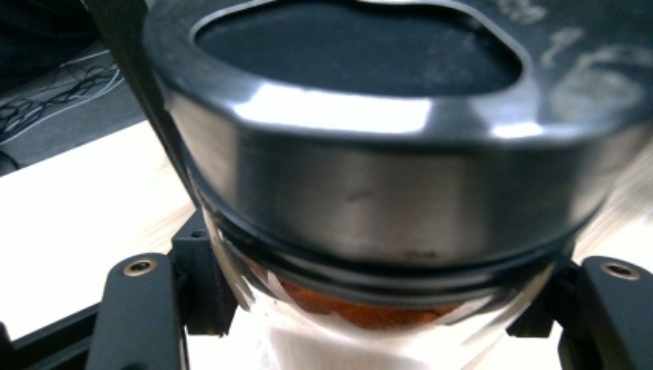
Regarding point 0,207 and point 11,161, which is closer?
point 0,207

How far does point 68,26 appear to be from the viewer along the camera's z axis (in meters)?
1.713

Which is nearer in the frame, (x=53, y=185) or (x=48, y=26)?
(x=53, y=185)

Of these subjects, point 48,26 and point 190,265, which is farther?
point 48,26

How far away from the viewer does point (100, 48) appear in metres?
1.899

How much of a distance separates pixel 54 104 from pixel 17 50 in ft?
0.993

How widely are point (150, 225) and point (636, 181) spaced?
434mm

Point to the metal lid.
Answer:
(362,201)

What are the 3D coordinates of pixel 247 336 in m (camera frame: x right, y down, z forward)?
(-0.053, 0.100, 0.221)

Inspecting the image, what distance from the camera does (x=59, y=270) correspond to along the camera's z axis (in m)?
0.263

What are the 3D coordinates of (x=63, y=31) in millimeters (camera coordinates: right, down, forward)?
(-1353, -791, 1707)

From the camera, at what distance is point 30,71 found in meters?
1.662

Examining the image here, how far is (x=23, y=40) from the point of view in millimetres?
1584

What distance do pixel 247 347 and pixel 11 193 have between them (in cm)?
30.1

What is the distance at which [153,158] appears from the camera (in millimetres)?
355

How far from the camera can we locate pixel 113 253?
0.891ft

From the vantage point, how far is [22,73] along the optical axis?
163.7 cm

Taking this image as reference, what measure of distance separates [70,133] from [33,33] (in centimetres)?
50.4
